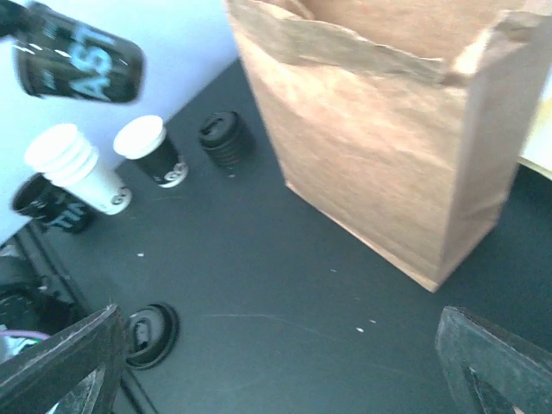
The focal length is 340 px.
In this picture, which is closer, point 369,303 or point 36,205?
point 369,303

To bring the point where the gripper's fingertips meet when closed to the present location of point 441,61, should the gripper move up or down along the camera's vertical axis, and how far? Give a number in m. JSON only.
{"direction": "up", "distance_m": 0.109}

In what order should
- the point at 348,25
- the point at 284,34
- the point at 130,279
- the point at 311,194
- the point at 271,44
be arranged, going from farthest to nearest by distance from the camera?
1. the point at 130,279
2. the point at 311,194
3. the point at 348,25
4. the point at 271,44
5. the point at 284,34

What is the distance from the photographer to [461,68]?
0.174m

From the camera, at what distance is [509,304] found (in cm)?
34.7

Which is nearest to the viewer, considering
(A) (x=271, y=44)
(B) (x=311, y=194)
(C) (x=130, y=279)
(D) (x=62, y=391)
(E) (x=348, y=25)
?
(D) (x=62, y=391)

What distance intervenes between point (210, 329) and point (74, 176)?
335 millimetres

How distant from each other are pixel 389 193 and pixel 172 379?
344 mm

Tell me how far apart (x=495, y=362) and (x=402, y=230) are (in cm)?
27.5

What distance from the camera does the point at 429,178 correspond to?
0.249 metres

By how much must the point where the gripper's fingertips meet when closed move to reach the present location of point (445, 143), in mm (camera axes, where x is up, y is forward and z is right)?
(75, 119, 108)

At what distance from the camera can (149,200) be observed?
2.059ft

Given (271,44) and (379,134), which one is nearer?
(379,134)

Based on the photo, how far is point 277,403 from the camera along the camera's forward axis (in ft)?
1.200

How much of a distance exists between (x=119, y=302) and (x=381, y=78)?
483mm

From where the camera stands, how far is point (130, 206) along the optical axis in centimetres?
63.6

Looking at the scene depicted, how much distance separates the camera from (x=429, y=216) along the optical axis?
0.921 ft

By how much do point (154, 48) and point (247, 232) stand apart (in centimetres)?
51.4

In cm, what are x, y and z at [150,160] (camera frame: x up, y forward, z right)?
(7.9, 56.3, -20.4)

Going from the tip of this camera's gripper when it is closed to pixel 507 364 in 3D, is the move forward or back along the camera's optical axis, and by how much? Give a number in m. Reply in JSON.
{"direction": "back", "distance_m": 0.029}

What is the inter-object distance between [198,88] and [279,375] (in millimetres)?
725

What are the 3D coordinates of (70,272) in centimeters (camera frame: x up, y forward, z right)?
(-11.2, 58.7, -35.5)

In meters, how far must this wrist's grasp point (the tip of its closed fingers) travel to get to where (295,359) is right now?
0.323

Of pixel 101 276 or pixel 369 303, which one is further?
pixel 101 276

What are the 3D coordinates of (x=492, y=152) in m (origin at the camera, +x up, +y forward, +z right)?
(0.043, 0.258, 0.170)

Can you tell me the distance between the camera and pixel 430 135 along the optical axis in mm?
219

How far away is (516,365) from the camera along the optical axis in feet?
0.211
